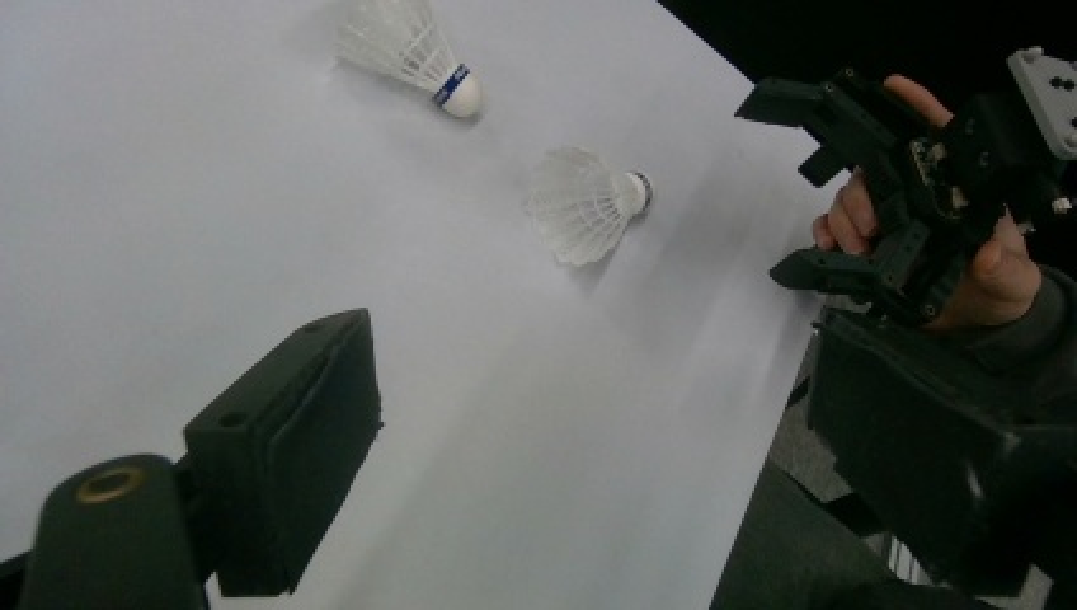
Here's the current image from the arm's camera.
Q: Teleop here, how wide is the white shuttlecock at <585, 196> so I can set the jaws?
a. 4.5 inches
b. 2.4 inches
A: b
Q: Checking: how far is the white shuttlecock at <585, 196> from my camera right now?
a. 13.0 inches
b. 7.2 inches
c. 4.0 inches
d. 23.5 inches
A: a
